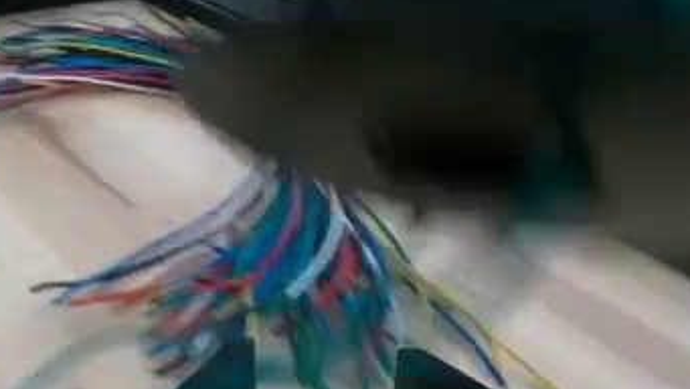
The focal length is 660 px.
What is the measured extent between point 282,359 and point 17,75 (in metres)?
0.26

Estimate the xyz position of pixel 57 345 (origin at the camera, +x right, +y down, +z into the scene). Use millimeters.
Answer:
(-102, 53, 218)

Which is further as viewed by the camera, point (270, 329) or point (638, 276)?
point (638, 276)

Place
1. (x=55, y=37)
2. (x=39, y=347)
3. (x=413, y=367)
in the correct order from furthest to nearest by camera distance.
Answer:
(x=55, y=37) → (x=39, y=347) → (x=413, y=367)

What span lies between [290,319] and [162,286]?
5.3 cm

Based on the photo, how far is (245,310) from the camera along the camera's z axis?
0.24m

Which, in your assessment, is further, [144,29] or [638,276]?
[144,29]

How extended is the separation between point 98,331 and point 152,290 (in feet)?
0.09

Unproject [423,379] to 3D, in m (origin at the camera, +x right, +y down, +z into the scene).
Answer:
(0.011, 0.025, 0.089)

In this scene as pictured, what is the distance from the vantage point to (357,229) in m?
0.28

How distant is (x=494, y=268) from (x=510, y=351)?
0.06 meters

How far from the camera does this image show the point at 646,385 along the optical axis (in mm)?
252

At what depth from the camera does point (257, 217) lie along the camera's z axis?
0.28m

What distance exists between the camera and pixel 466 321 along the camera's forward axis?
0.27 metres

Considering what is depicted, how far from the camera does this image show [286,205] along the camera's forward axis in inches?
11.41

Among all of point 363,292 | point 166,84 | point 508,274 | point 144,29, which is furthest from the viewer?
point 144,29

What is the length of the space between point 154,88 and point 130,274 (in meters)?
0.19

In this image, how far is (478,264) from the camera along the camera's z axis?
0.30 m

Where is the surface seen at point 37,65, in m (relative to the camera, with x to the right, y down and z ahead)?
(-0.196, -0.082, 0.405)

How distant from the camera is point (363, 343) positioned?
23.8 centimetres

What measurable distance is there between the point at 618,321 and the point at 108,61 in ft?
1.08

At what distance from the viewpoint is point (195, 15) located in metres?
0.54
